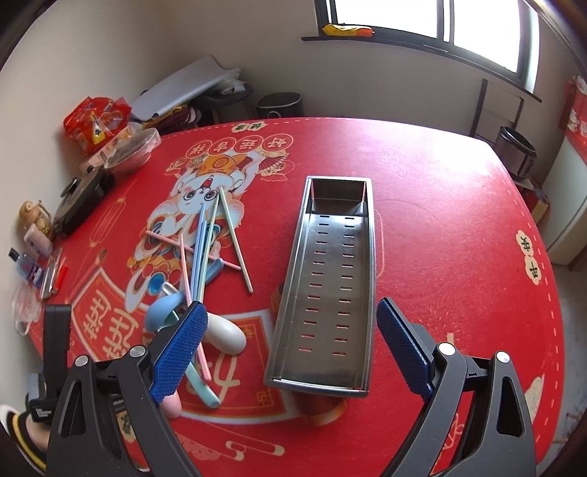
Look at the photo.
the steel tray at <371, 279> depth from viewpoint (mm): 226
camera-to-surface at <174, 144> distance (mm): 583
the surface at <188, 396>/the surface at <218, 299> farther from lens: surface at <218, 299>
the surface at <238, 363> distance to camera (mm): 228
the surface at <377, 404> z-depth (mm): 181
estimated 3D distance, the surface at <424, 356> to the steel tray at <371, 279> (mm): 161
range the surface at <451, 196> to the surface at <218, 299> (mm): 418
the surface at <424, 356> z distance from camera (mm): 69
